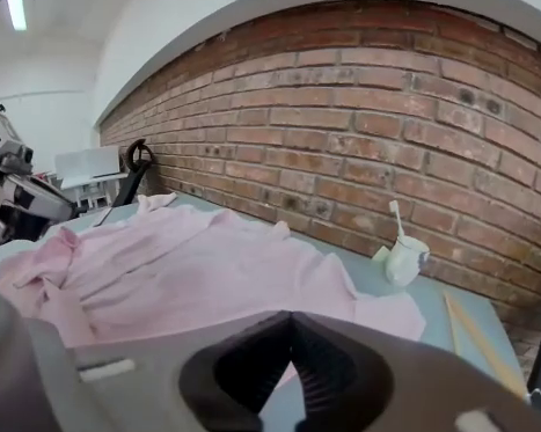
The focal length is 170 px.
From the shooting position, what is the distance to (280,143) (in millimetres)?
488

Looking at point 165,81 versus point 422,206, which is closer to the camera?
point 422,206

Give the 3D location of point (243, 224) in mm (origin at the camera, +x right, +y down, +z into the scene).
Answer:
(-80, 24, 521)

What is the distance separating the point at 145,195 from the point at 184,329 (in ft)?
4.376

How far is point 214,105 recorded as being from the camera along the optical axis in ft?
1.992

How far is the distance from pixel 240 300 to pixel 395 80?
1.781ft

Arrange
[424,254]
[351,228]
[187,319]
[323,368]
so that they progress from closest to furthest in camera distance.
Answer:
1. [323,368]
2. [187,319]
3. [424,254]
4. [351,228]

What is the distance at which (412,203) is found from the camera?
32.4 cm

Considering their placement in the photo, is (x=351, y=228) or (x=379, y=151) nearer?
(x=379, y=151)

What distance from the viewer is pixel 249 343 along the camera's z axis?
0.072 meters

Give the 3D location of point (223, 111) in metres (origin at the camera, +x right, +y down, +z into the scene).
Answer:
(-0.180, -0.381, 0.591)

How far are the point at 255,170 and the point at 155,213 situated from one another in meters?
0.339

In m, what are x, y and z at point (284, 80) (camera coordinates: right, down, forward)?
(0.030, -0.392, 0.436)

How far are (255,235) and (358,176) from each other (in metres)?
0.296

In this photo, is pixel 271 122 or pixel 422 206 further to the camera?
pixel 271 122

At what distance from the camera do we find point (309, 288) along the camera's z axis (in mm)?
267

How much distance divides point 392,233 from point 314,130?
33.0 cm

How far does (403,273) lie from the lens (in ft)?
0.913

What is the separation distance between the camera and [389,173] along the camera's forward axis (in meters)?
0.343

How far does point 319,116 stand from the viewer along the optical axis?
0.409 m

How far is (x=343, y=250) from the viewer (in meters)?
0.435

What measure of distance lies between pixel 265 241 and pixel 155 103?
1123mm

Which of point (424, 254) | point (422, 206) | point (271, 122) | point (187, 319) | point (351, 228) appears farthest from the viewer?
point (271, 122)
